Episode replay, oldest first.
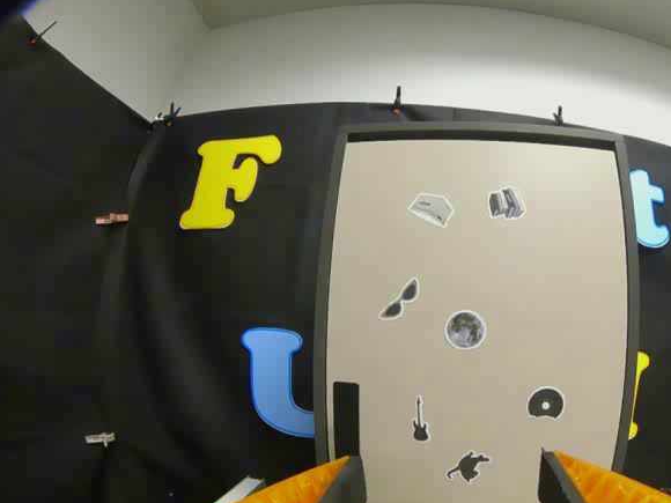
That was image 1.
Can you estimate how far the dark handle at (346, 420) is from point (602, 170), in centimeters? My estimate is 46.4 cm.
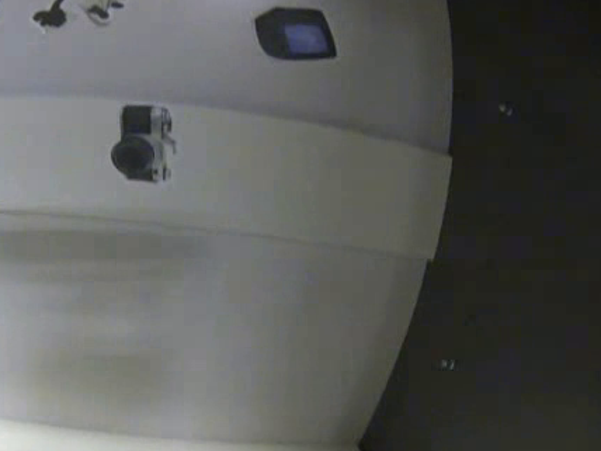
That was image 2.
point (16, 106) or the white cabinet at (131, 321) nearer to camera Point (16, 106) is closer to the camera.
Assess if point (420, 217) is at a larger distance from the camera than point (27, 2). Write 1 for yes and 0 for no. 1
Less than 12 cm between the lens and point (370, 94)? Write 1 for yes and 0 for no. 0
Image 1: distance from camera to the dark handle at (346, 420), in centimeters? Somewhere near 39.4 cm.
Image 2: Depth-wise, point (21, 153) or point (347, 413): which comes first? That would be point (21, 153).
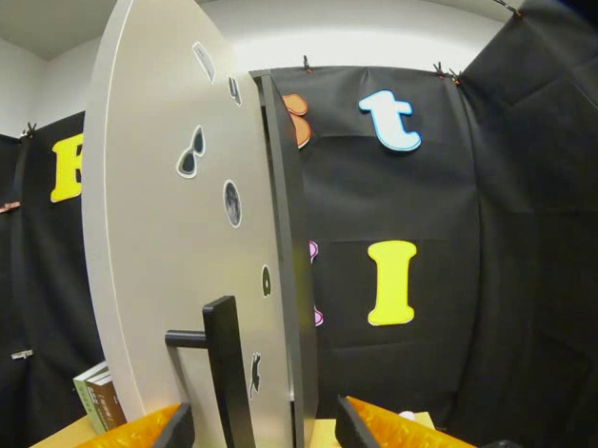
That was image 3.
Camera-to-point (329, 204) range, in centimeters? Estimated at 98.8 cm.
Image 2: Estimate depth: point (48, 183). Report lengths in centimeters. The depth is 21.4 cm.
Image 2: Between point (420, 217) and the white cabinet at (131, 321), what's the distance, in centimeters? I get 18.5 cm.
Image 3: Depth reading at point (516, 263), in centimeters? I'd say 85.0 cm.
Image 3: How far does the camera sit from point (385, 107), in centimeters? I'd estimate 103.5 cm.
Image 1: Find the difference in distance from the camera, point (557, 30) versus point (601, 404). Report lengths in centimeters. 83.5 cm behind.
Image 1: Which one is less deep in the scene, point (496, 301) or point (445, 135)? Point (496, 301) is the nearer one.
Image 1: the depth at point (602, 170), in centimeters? That's 37.1 cm.
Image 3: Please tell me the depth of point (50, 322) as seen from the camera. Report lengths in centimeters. Looks like 85.5 cm.
